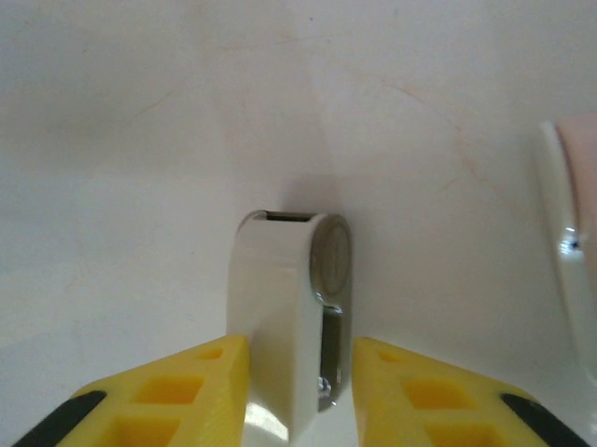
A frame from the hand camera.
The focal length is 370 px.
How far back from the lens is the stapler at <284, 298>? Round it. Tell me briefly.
Depth: 9 cm.
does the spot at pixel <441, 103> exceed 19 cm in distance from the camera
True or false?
false
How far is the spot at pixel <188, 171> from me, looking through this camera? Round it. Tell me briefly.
Somewhere near 14 cm.
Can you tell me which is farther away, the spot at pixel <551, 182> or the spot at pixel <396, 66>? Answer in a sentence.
It's the spot at pixel <396, 66>.
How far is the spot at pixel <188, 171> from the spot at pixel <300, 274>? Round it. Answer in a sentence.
My estimate is 8 cm.
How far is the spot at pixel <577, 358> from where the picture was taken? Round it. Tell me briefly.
9 cm, roughly.
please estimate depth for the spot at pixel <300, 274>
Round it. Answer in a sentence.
Its depth is about 9 cm.
